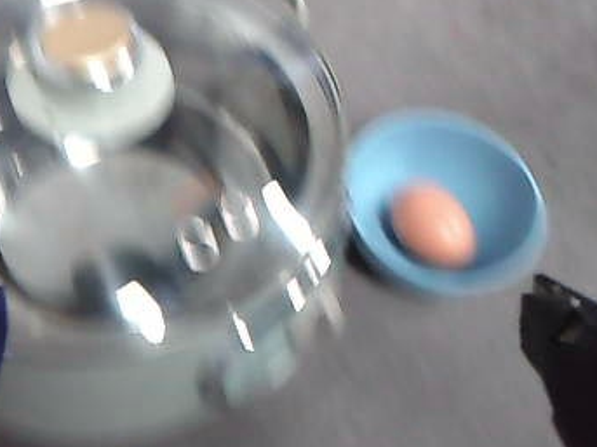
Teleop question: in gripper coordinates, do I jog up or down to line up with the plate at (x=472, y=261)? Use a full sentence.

In the gripper's frame, pointing straight at the plate at (x=472, y=261) requires the gripper to move down.

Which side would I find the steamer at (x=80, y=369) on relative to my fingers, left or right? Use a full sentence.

The steamer at (x=80, y=369) is positioned to the gripper's left.

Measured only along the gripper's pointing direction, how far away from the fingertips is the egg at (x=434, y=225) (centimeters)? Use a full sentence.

Only counting the approach direction, the egg at (x=434, y=225) is forward of the fingertip plane by 31.2 cm.

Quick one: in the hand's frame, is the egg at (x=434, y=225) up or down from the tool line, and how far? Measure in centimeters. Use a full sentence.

The up/down offset of the egg at (x=434, y=225) from the tool axis, in the gripper's frame, is 13.9 cm down.

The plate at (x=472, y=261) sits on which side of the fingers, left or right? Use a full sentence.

To grasp the plate at (x=472, y=261), the jaws have to slide right.

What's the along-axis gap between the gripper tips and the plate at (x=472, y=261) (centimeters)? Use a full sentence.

To be level with the plate at (x=472, y=261), the gripper must still advance 30.4 cm.

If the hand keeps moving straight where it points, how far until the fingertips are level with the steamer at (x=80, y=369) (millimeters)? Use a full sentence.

Counting only the direction the gripper points, the steamer at (x=80, y=369) is ahead of the jaw tips by 145 mm.

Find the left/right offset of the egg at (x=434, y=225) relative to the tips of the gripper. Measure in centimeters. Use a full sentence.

To be in line with the egg at (x=434, y=225), the fingertips should slide 10.0 cm to the right.

